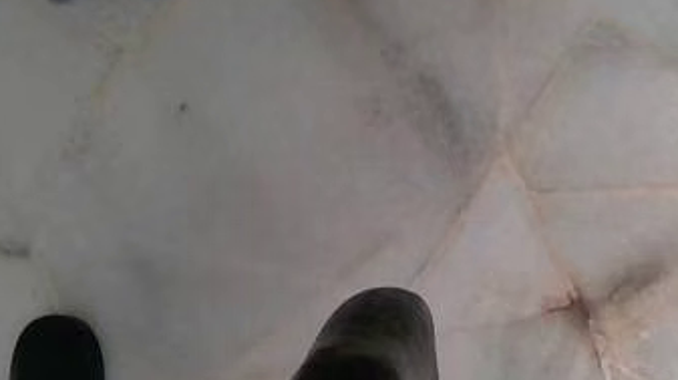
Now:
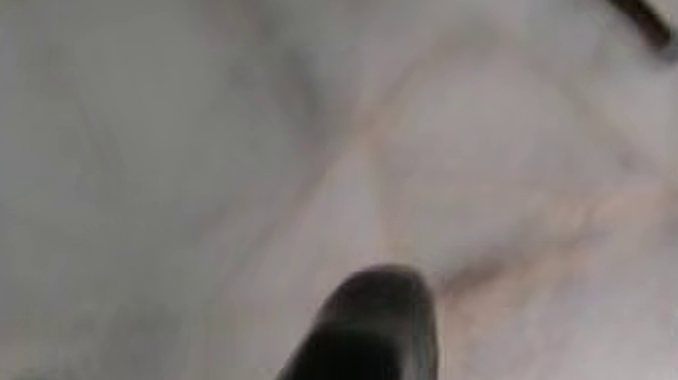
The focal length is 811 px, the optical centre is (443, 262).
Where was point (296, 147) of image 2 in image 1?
[444, 172]
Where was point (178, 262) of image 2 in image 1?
[344, 299]
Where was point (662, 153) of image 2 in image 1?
out of view
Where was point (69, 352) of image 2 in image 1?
out of view
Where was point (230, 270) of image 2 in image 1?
hidden
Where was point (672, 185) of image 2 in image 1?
out of view
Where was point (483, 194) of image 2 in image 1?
[635, 197]
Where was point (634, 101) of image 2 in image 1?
out of view
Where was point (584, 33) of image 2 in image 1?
out of view
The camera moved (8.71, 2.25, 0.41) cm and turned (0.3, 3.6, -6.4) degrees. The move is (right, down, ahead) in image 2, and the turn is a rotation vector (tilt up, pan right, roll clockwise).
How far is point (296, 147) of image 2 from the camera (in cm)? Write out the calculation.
Match in image 1: (444, 172)
Lens distortion: small
With the camera's turn undone = (444, 172) rotated by (-0.3, -3.6, 6.4) degrees = (403, 174)
Disparity in x = 403 - 296 = 107 px
Pixels from centre = 403 - 443 = -40 px
Depth = (focal length * move right - pixels from centre * move ahead) / disparity = (811 * 8.71 - (-40) * 0.41) / 107 = (7063.81 - (-16.4)) / 107 = 7080.21 / 107 = 66.2 cm
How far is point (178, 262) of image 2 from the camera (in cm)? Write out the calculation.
Match in image 1: (344, 299)
Lens distortion: small
With the camera's turn undone = (344, 299) rotated by (-0.3, -3.6, 6.4) degrees = (288, 289)
Disparity in x = 288 - 178 = 110 px
Pixels from centre = 288 - 443 = -155 px
Depth = (focal length * move right - pixels from centre * move ahead) / disparity = (811 * 8.71 - (-155) * 0.41) / 110 = (7063.81 - (-63.55)) / 110 = 7127.36 / 110 = 64.8 cm
